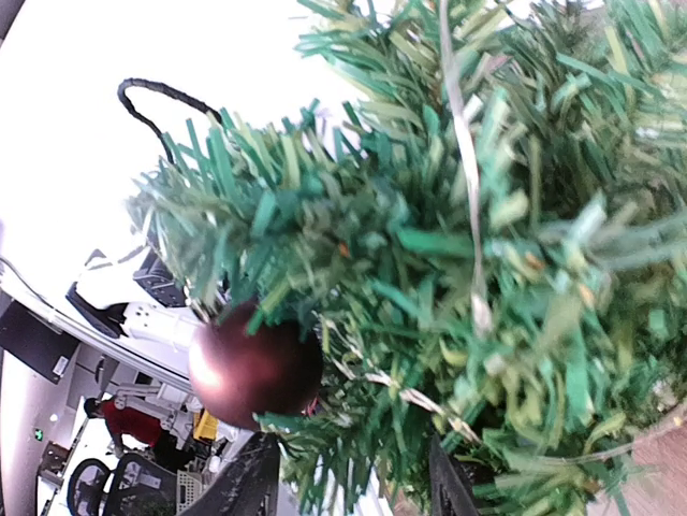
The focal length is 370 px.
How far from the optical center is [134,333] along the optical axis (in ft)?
1.58

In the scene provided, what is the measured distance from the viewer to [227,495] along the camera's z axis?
61mm

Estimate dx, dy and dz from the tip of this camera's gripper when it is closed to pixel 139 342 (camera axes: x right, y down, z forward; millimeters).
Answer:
(-467, 138, 609)

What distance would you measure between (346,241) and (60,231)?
0.78 meters

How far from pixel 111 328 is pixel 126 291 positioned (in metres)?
0.14

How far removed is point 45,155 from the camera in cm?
53.9

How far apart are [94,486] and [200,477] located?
0.61m

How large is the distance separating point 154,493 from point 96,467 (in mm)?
291

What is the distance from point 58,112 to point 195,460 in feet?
4.45

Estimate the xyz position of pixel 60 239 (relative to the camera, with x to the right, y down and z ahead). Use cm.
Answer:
(-60.3, -3.4, 59.6)

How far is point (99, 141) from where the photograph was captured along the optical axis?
0.55m

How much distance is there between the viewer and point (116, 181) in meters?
0.59

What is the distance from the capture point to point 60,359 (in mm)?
687

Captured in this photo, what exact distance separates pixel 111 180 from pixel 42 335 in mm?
464

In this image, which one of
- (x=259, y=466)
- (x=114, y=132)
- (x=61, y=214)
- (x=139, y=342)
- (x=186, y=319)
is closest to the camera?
(x=259, y=466)

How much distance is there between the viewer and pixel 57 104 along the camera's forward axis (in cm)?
50.6

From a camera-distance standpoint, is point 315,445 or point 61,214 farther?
point 61,214

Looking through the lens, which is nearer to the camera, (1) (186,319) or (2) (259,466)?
(2) (259,466)

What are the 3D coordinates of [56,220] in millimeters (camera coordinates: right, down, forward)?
(-606, -72, 584)

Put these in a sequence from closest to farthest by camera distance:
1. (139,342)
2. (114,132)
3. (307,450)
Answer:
(307,450) < (114,132) < (139,342)

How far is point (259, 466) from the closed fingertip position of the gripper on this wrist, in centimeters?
2.8

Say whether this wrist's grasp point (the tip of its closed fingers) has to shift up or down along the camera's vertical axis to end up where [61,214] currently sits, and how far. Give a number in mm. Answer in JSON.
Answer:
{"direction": "up", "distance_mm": 139}

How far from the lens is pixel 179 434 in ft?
4.00

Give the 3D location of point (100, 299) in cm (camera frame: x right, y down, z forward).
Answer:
(-34.3, 6.0, 42.0)

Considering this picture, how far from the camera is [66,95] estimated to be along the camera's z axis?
19.49 inches
